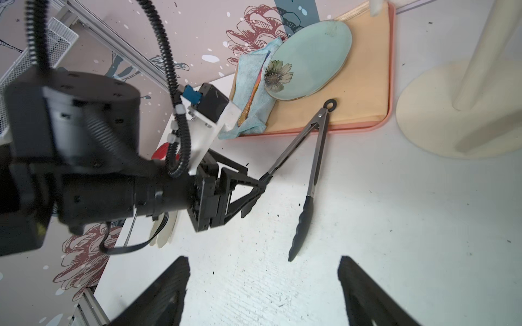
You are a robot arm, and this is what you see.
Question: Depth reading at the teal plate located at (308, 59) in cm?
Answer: About 40.6 centimetres

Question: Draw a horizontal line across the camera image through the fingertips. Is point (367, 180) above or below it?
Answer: Above

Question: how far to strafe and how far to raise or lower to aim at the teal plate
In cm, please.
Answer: 10.1 centimetres right and 9.5 centimetres up

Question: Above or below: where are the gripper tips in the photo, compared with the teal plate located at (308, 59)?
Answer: Below

